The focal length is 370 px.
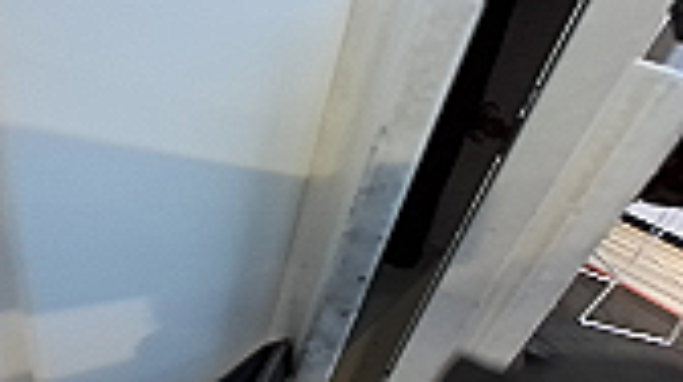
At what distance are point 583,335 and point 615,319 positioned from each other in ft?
1.07

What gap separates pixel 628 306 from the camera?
2075 millimetres

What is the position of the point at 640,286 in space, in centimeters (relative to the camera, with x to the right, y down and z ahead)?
(186.4, 52.5, 222.8)

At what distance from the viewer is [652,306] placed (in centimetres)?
212.5

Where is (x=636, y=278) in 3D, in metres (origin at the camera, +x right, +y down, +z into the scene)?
(1.892, 0.489, 2.293)

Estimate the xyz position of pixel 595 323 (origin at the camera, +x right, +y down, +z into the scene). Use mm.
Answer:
(1339, 633, 1879)

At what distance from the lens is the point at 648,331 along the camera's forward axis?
6.281 feet

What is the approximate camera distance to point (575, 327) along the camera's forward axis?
182.8 cm

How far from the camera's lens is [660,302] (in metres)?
2.15

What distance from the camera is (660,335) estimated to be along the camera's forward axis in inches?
74.87

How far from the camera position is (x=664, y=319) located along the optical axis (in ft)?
6.70

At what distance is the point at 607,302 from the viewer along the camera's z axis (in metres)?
2.07

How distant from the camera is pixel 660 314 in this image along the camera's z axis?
2.07 m
